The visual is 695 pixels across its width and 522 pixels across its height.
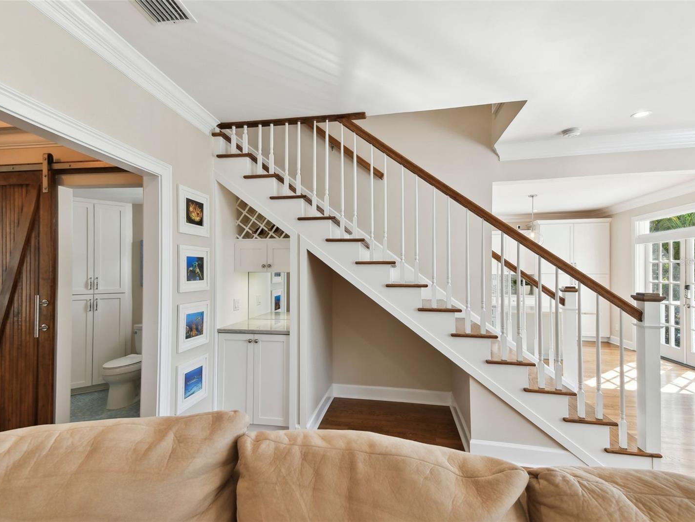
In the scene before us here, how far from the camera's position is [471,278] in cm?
314

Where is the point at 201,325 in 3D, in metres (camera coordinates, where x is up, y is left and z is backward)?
(-0.50, 1.14, -2.46)

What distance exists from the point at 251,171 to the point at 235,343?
1471 millimetres

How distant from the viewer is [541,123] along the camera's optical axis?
271cm

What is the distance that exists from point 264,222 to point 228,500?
248 cm

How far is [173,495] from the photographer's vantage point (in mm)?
789

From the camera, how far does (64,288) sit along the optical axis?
7.78 ft

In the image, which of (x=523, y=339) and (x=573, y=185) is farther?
(x=573, y=185)

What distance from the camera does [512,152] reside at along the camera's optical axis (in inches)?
122

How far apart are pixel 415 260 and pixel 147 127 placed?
2.04m

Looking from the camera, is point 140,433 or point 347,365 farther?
point 347,365

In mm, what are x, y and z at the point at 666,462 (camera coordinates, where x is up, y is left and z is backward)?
(-1358, -2148, -2289)

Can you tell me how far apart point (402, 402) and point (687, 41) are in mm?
3258

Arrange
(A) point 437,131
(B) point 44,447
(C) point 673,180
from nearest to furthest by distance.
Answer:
(B) point 44,447 → (A) point 437,131 → (C) point 673,180

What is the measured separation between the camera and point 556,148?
3057 millimetres

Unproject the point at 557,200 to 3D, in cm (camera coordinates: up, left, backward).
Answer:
(101, -346, -552)

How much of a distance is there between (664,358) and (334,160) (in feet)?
18.6

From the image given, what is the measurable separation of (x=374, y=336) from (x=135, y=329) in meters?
2.74

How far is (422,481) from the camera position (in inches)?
30.1

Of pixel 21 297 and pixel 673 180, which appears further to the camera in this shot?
pixel 673 180

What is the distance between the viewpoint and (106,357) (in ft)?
11.6

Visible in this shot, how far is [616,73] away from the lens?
2.07m

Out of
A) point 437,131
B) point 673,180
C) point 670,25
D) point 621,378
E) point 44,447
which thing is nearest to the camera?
point 44,447
